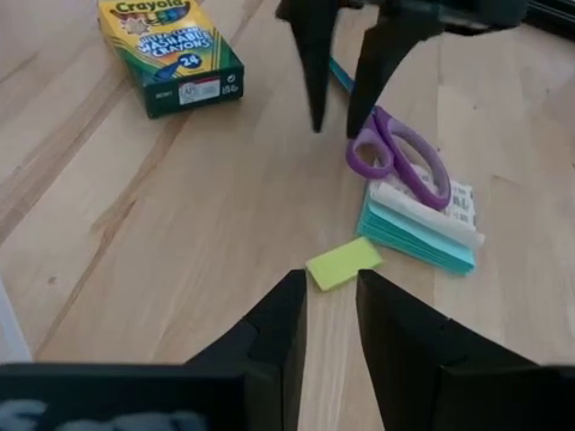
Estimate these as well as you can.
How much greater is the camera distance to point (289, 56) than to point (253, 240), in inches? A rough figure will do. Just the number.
4

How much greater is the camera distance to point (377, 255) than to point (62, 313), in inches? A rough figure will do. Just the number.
2

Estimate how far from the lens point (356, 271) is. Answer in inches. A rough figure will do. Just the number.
9

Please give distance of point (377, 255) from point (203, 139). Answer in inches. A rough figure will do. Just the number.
5

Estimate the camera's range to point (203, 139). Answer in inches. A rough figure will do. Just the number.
10

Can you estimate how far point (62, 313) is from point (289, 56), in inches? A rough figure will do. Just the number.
10

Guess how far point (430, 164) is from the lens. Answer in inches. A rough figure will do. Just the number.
11

